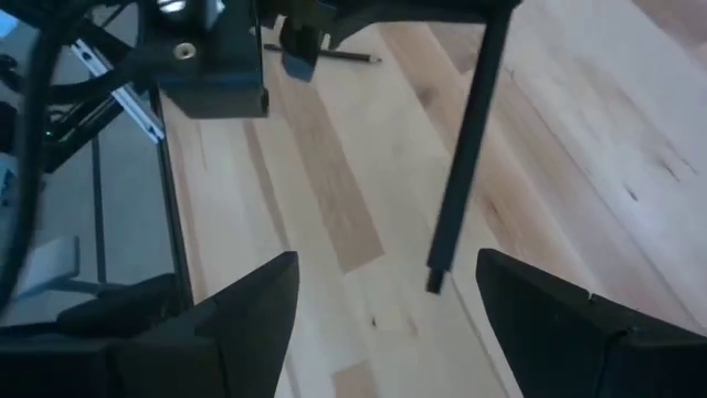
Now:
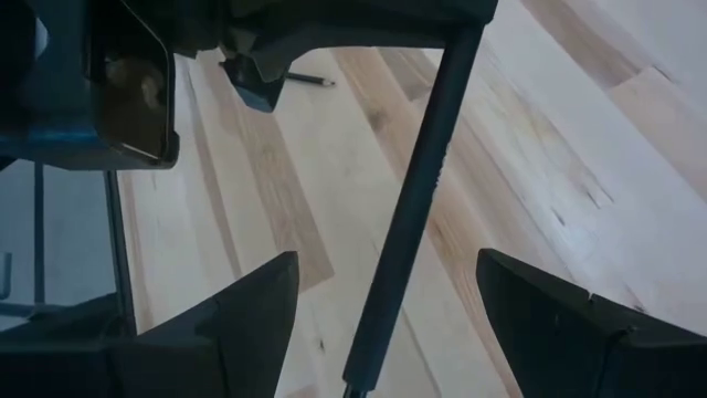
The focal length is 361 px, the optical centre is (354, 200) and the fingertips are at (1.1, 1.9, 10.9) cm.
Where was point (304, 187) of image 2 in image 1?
[352, 166]
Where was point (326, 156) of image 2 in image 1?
[374, 135]
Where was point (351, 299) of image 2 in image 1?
[405, 275]
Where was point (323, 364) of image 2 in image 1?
[375, 340]
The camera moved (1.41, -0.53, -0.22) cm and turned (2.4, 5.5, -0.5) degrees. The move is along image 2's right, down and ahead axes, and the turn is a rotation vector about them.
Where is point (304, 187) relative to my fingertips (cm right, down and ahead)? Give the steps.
In image 1: (352, 166)
Lens distortion: small
Corrected for the turn = (352, 166) rotated by (-2.4, -5.5, 0.5) degrees = (318, 181)
Parallax in x = 318 - 304 = 14 px
Pixels from centre = 318 - 354 = -36 px
Depth = (focal length · move right - pixels from centre · move ahead) / parallax = (361 · 1.41 - (-36) · (-0.22)) / 14 = (509.01 - 7.92) / 14 = 501.09 / 14 = 35.8 cm
Right of the camera = (x - centre x) · depth / focal length = (304 - 354) · 35.8 / 361 = -5.0 cm
Down from the camera = (y - centre y) · depth / focal length = (187 - 200) · 35.8 / 361 = -1.3 cm
From the fingertips = (right, down, depth) - fingertips = (-5.0, -1.3, 35.8) - (1.1, 1.9, 10.9) = (-6.1, -3.2, 24.9) cm
If I closed now, would that point be between the fingertips? no
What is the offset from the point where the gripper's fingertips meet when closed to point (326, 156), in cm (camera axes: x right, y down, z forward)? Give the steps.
In image 1: (374, 135)
Lens distortion: small
Corrected for the turn = (374, 135) rotated by (-2.4, -5.5, 0.5) degrees = (340, 151)
Parallax in x = 340 - 326 = 14 px
Pixels from centre = 340 - 354 = -14 px
Depth = (focal length · move right - pixels from centre · move ahead) / parallax = (361 · 1.41 - (-14) · (-0.22)) / 14 = (509.01 - 3.08) / 14 = 505.93 / 14 = 36.1 cm
Right of the camera = (x - centre x) · depth / focal length = (326 - 354) · 36.1 / 361 = -2.8 cm
Down from the camera = (y - centre y) · depth / focal length = (156 - 200) · 36.1 / 361 = -4.4 cm
From the fingertips = (right, down, depth) - fingertips = (-2.8, -4.4, 36.1) - (1.1, 1.9, 10.9) = (-3.9, -6.3, 25.2) cm
If I closed now, would that point be between the fingertips? no
